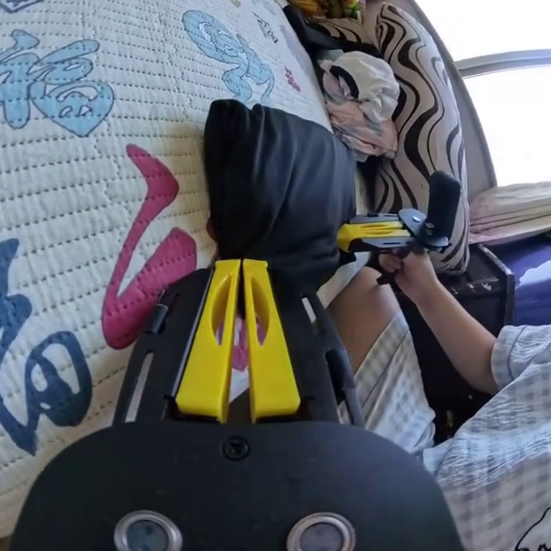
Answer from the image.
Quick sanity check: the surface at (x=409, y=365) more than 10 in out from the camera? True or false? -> True
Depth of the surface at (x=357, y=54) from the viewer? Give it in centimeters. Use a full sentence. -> From the lens, the surface at (x=357, y=54) is about 45.1 cm away.
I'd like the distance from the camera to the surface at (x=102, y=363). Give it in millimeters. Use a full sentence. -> The range from the camera to the surface at (x=102, y=363) is 96 mm.
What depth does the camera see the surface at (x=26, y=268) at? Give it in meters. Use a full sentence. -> The distance between the lens and the surface at (x=26, y=268) is 0.072 m.
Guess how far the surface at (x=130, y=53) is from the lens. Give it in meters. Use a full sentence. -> In this image, the depth of the surface at (x=130, y=53) is roughly 0.107 m.
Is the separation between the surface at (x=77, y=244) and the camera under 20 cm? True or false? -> True
